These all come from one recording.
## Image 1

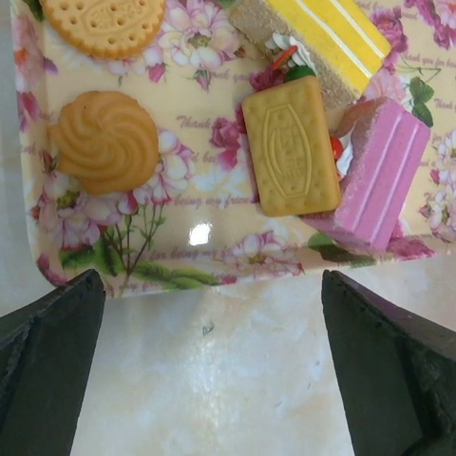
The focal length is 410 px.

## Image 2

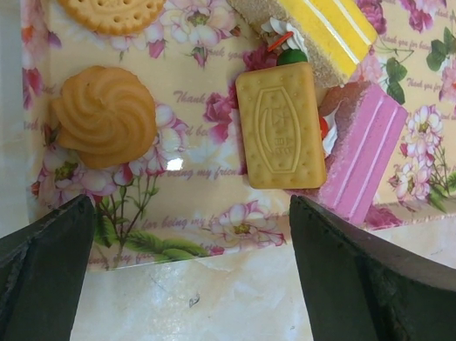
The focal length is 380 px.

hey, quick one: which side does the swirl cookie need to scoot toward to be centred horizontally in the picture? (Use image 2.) Right.
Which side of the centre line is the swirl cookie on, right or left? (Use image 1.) Left.
